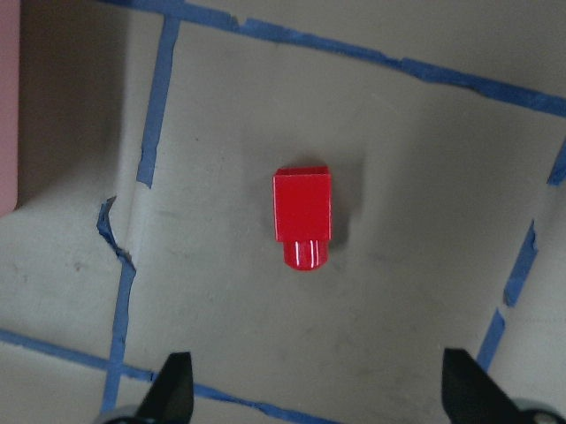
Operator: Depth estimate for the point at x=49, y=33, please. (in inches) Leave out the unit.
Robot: 9.4
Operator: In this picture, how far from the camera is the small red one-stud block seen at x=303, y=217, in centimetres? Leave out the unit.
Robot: 21.9
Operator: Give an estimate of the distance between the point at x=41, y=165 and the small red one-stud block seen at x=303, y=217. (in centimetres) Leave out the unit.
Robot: 17.2
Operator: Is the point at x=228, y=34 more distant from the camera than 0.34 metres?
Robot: No.
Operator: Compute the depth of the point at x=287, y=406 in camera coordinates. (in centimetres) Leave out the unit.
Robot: 28.4
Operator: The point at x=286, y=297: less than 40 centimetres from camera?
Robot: Yes.
